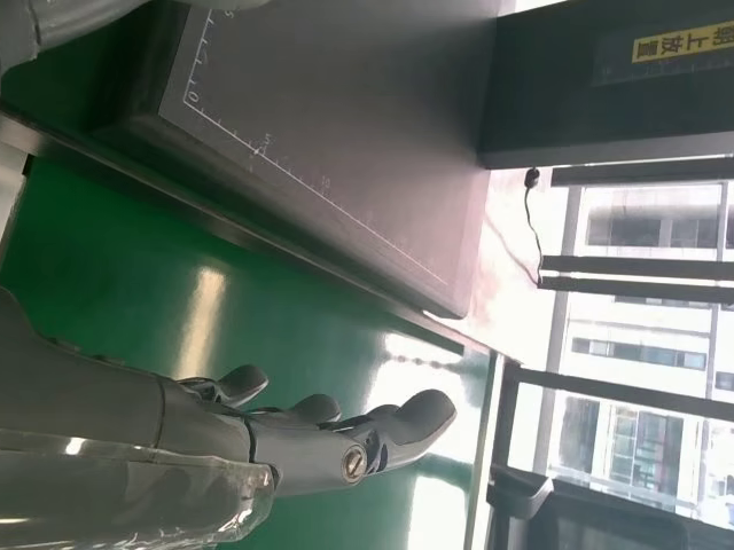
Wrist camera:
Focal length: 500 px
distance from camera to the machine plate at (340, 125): 295 mm.
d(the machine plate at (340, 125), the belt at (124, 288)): 157 mm.
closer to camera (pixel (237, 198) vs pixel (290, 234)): Pixel (237, 198).
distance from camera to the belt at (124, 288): 267 mm.
